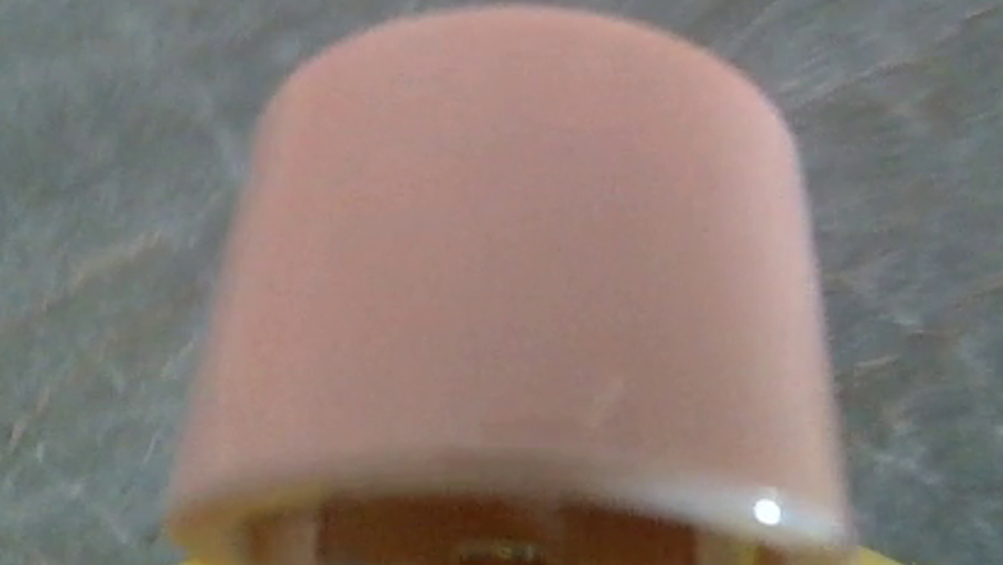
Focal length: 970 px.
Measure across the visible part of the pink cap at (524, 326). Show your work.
Real span ~ 3.2 cm
Edge pixels: (510, 521), (549, 12)
Span in the image = sqrt((549 - 510)**2 + (521 - 12)**2) = 510 px
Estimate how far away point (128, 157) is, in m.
0.177
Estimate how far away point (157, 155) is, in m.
0.178
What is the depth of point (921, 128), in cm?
22.0
